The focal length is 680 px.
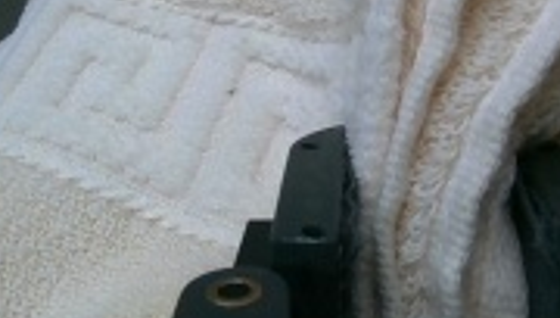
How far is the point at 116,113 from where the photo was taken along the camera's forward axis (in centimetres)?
12.8

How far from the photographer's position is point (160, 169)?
4.51 inches

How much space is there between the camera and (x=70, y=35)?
149mm

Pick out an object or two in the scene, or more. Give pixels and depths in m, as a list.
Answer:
- stacked layers (437, 188): 0.080 m

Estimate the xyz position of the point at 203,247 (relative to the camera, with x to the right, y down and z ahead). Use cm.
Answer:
(-1.1, 1.3, 10.0)

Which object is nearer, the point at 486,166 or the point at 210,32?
the point at 486,166

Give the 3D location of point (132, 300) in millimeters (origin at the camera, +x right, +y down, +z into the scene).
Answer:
(-21, 20, 100)

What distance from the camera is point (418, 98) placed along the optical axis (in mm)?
81

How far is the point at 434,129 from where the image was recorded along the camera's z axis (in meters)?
0.08

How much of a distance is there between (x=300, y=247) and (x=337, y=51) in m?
0.04

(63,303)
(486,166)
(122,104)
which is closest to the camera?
(486,166)

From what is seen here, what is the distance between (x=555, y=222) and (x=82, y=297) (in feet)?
0.23

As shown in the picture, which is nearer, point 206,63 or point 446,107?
point 446,107

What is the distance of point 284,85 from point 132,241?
1.33 inches

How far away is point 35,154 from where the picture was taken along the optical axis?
13.1 cm

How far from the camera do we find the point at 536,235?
0.254 feet

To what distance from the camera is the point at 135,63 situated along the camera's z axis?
13.3cm

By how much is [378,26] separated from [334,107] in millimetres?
18
